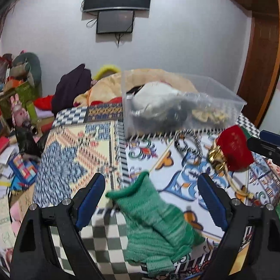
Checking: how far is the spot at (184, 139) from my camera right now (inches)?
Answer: Approximately 8.9 inches.
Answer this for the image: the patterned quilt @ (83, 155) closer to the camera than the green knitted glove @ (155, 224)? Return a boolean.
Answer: False
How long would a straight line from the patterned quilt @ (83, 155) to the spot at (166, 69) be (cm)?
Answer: It comes to 164.4 centimetres.
